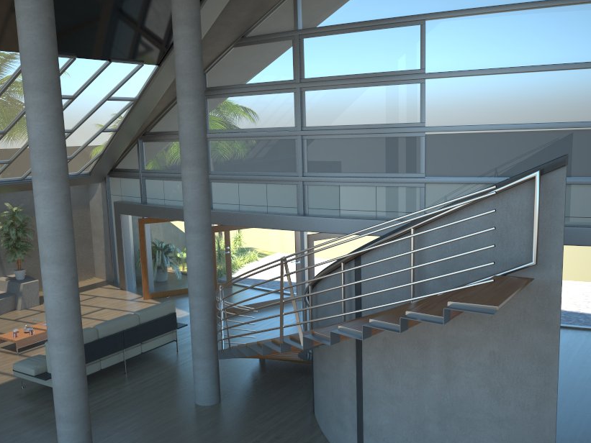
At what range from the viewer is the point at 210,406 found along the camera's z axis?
9154 millimetres

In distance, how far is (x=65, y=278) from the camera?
6.98 metres

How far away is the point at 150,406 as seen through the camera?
30.2ft

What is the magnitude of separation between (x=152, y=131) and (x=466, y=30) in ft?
25.3

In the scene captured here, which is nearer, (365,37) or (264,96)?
(365,37)

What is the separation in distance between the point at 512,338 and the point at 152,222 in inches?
434

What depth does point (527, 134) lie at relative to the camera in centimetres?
1039

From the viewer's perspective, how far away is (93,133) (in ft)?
45.7

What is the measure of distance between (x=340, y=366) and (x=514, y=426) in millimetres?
2279

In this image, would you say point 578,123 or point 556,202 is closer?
point 556,202

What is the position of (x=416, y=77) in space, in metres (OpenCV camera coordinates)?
(2.07, -2.46, 11.00)

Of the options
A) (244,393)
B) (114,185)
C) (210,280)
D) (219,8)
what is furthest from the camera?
(114,185)

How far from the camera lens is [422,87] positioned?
1101 cm

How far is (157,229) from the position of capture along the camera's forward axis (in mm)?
15261

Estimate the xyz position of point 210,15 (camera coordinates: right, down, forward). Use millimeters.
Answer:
(-1492, -3617, 11303)

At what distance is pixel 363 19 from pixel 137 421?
7.67 meters

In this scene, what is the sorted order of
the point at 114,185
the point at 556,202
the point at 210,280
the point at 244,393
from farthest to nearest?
the point at 114,185 → the point at 244,393 → the point at 210,280 → the point at 556,202

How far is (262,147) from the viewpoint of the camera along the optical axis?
13.0 metres

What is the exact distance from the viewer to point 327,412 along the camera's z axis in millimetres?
7963

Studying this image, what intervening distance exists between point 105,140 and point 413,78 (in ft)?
24.0

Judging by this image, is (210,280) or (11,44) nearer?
(210,280)

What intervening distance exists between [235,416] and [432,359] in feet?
12.2

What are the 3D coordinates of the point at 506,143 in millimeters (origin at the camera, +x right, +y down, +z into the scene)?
(3463, -1280, 10544)
